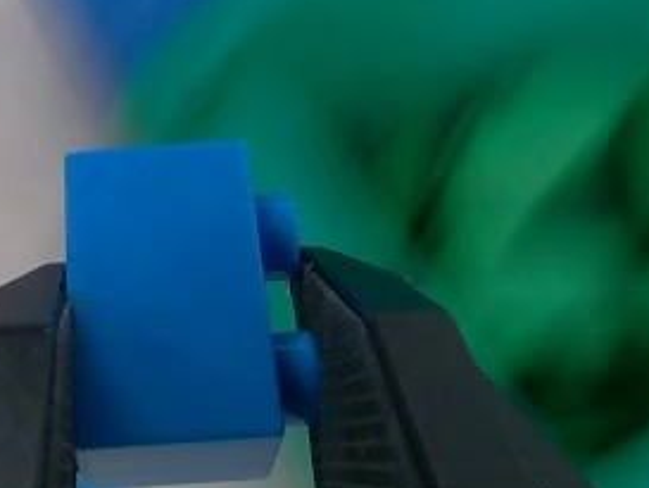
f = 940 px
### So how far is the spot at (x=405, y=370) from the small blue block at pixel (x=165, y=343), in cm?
About 2.6 cm, straight-line.

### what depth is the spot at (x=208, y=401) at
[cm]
The spot at (x=208, y=401) sits about 8.7 cm away.

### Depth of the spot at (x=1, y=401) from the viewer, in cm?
6.7 cm, roughly.

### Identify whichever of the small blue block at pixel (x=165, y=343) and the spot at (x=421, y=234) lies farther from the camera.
Farther: the spot at (x=421, y=234)

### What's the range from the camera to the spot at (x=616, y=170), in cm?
Approximately 21.4 cm.

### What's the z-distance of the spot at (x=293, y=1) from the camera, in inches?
Its depth is about 6.5 in.

